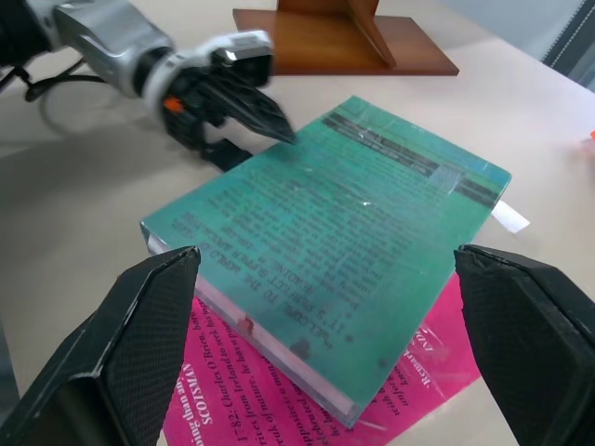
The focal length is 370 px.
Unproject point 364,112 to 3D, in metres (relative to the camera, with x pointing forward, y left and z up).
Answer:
(0.313, -0.062, 0.094)

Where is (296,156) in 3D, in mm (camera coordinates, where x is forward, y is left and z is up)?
(261, -3, 47)

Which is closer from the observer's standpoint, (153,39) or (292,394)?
(292,394)

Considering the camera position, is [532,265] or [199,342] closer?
[532,265]

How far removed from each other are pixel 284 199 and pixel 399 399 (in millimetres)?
131

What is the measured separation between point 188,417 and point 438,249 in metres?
0.166

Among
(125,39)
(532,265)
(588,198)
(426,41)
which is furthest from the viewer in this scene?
(426,41)

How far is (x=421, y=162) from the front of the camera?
27.8 centimetres

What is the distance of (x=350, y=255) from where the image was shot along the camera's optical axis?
0.209 metres

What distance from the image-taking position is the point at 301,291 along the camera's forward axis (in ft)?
0.624

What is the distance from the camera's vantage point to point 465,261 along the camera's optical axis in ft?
0.314

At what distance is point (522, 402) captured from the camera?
0.070 metres

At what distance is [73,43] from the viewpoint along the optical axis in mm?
266

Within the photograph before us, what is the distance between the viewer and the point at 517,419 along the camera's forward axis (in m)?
0.072

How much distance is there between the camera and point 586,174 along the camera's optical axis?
15.27 inches

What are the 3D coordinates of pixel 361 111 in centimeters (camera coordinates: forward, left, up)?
(31.3, -5.9, 9.5)

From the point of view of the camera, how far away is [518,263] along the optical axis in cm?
7.7

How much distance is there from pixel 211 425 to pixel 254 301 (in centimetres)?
6.1

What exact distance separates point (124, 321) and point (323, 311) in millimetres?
132

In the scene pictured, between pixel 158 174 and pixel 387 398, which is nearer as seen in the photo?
pixel 387 398

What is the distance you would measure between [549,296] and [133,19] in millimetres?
307

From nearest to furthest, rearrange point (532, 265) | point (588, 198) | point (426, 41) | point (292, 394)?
point (532, 265)
point (292, 394)
point (588, 198)
point (426, 41)

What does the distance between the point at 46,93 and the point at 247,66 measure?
192 mm
